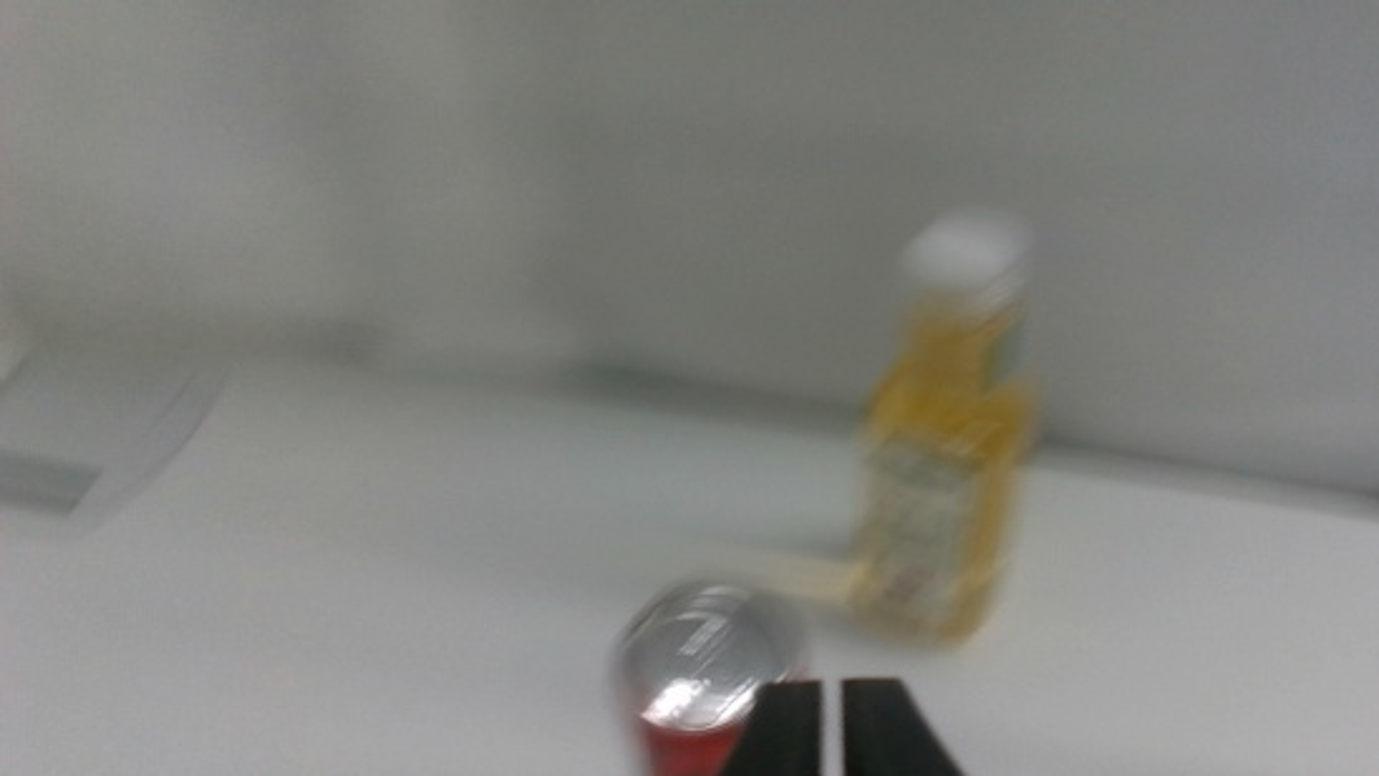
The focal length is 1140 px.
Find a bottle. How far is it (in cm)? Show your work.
Position in the image: (949, 427)
Edge pixels: (871, 408), (1026, 443)
Span in pixels = sqrt((1026 - 871)^2 + (443 - 408)^2) = 159 px
Physical span ≈ 6.5 cm
Depth = focal length * physical span / span in pixels = 1140 * 6.5 / 159 = 46.6 cm
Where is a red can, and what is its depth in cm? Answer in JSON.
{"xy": [714, 641], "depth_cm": 35.6}
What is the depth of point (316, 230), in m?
0.645
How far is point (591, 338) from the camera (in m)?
0.664
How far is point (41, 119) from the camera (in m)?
0.629
